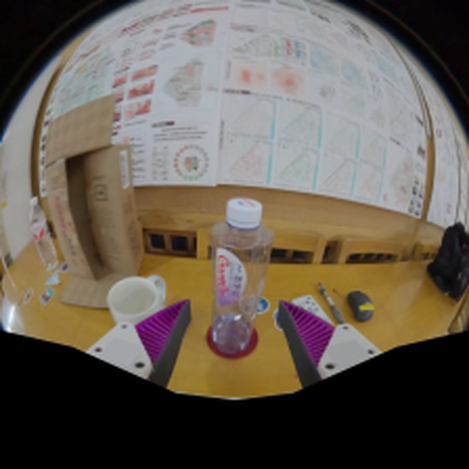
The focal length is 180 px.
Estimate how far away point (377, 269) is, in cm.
46.9
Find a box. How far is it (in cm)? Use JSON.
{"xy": [88, 179], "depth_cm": 27.7}
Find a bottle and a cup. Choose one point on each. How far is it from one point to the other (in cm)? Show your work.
Bottle: at (241, 248), depth ≈ 15.2 cm
Cup: at (132, 300), depth ≈ 25.4 cm
Difference across the image ≈ 20.0 cm
Depth difference = 25.4 − 15.2 = 10.2 cm
Straight-line distance = √(difference across the image² + depth difference²) = √(20.0² + 10.2²) = 22.5 cm
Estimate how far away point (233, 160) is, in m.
0.41
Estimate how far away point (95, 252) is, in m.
0.39
